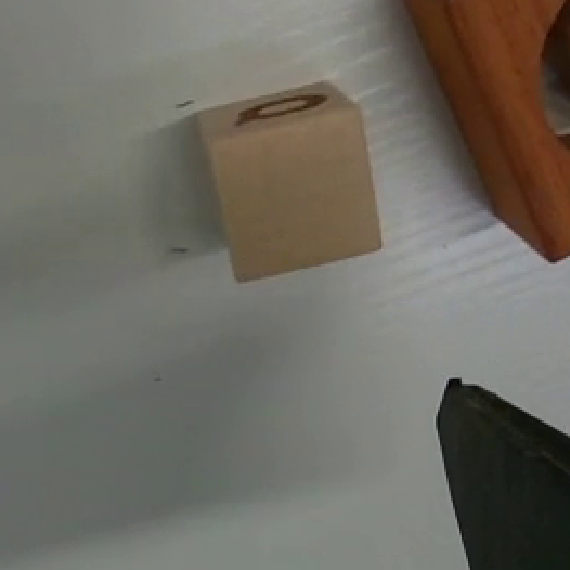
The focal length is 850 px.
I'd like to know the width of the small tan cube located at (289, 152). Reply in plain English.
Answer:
The span of the small tan cube located at (289, 152) from edge to edge is 2.9cm.
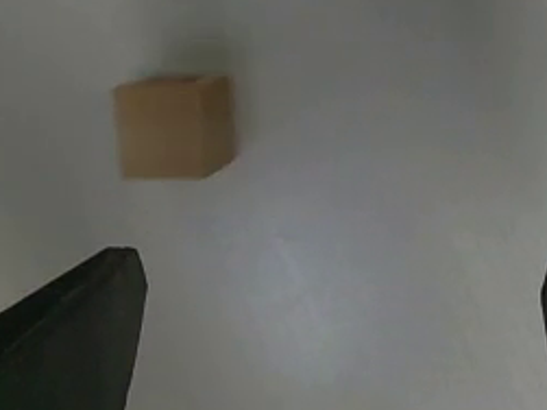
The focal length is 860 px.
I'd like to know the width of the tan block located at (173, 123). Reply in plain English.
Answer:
The span of the tan block located at (173, 123) from edge to edge is 4.0cm.
